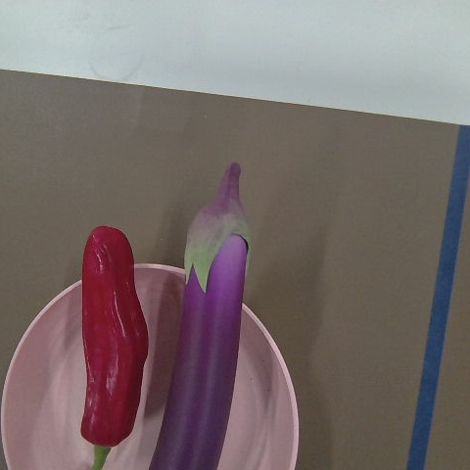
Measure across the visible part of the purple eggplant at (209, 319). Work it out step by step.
Actual size ≈ 3.5 cm
Edge pixels: (182, 315), (240, 324)
Size in the image = √((240 - 182)² + (324 - 315)²) = 59 px
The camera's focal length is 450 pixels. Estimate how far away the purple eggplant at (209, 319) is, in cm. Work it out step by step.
Distance = focal length × actual size / size in the image = 450 × 3.5 / 59 = 26.7 cm
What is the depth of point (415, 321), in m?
0.30
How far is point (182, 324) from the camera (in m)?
0.27
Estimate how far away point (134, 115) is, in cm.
34.9
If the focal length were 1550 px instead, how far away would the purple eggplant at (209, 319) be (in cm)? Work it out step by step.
Distance = focal length × actual size / size in the image = 1550 × 3.5 / 59 = 91.9 cm
